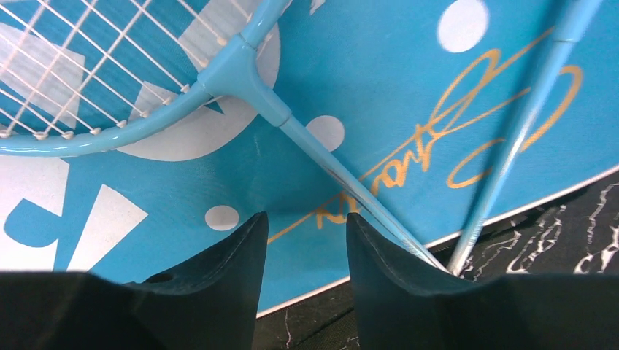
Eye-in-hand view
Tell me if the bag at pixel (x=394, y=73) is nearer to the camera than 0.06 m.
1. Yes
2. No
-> 2. No
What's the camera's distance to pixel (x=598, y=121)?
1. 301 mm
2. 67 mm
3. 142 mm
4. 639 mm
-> 3. 142 mm
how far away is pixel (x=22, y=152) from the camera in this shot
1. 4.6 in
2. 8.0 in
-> 1. 4.6 in
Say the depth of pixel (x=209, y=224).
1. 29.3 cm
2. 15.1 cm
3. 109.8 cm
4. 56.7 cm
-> 2. 15.1 cm
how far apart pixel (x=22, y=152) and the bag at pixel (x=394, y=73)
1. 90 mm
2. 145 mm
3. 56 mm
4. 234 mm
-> 2. 145 mm
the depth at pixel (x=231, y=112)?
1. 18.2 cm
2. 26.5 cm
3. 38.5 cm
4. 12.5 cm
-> 4. 12.5 cm
